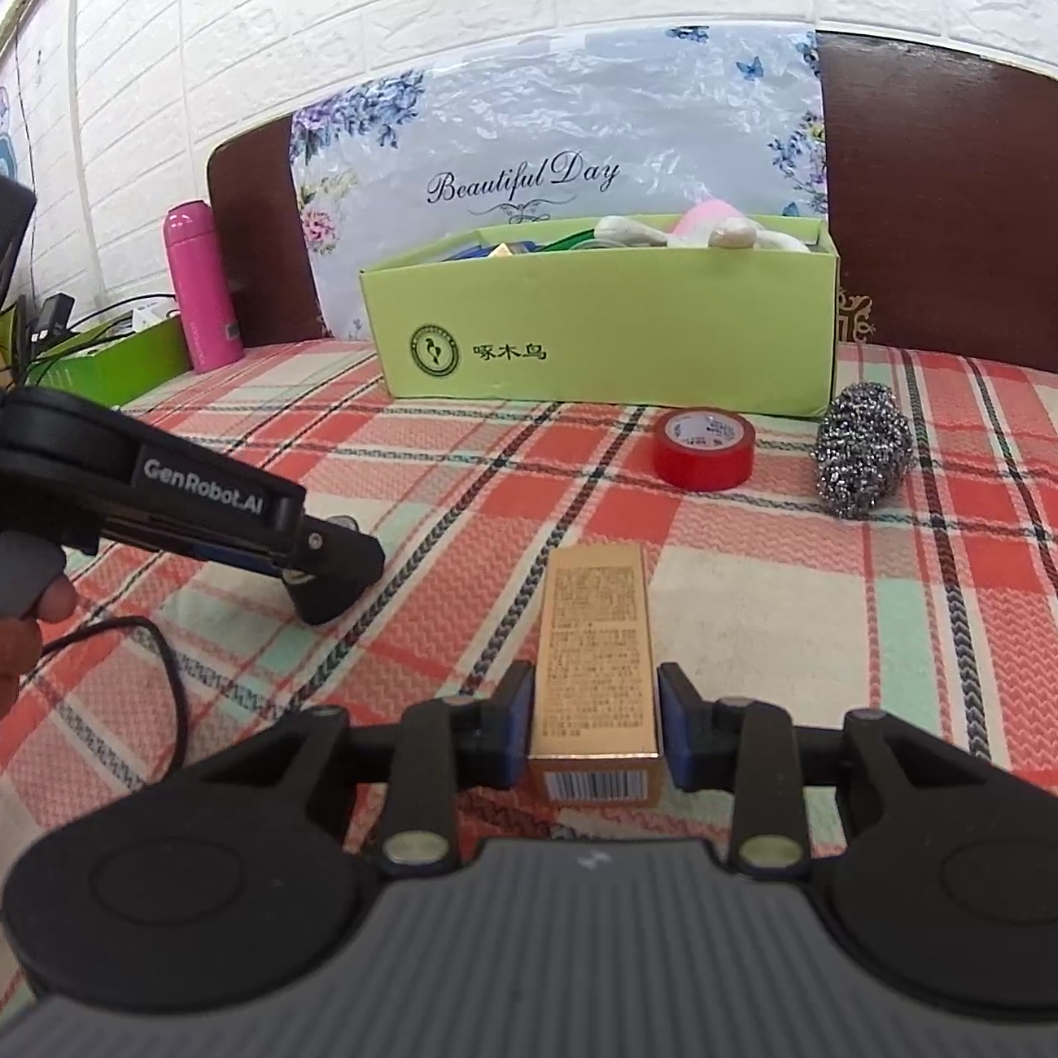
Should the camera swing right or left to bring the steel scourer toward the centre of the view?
right

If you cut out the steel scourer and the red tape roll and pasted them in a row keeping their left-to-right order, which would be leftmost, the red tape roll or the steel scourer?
the red tape roll

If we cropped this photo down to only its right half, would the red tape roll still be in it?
yes

